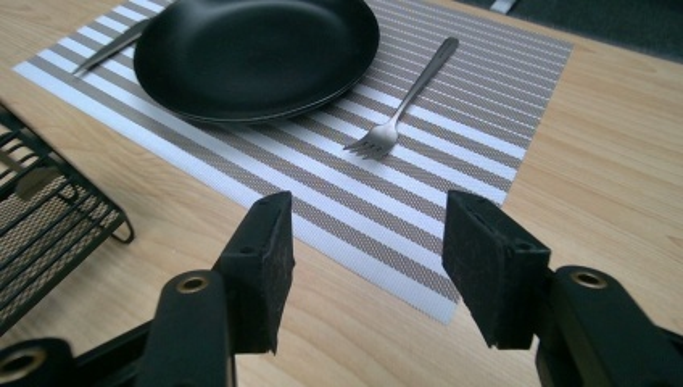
> Which of the fork seen at (x=403, y=105) or the spot at (x=505, y=57) is the shorter distance from the camera?
I'd say the fork seen at (x=403, y=105).
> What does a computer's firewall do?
Filters network traffic to block unwanted connections
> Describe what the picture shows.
A gripper reaches over a wooden table where a black plate, a fork and a knife are laid out on a striped placemat, with a black wire basket at the left.
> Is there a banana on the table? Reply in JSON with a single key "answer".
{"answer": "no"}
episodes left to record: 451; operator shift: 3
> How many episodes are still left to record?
There are 451 episodes left to record.
> I'd like to know how much farther the spot at (x=641, y=110) is than the striped placemat seen at (x=387, y=200) from where the camera is. (in m)
About 0.040 meters further away.
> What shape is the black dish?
Round
> Taking depth into account, what's the distance between the spot at (x=290, y=68) and the striped placemat seen at (x=387, y=200) (m)?
Estimated: 0.153 meters.
